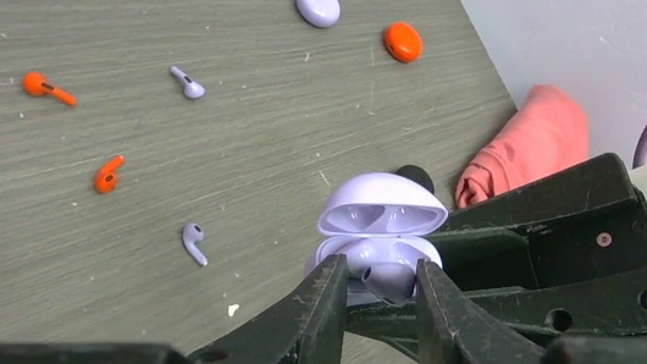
The lilac earbud near 391,281 is located 0.4 inches from the end effector's fingertips.
From the fingertips, the distance to the charging case near 382,208 comes to 0.8 inches.
